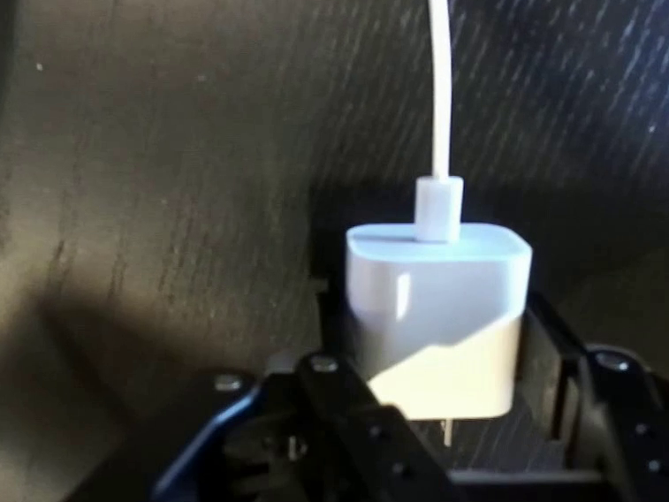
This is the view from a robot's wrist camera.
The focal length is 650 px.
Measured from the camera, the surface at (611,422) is 10.0cm away.
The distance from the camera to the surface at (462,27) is 15.8cm.
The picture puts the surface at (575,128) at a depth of 16.8cm.
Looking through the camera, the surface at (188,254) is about 16.9cm away.
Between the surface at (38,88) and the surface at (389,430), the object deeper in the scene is the surface at (38,88).
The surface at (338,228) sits 17.1cm from the camera.
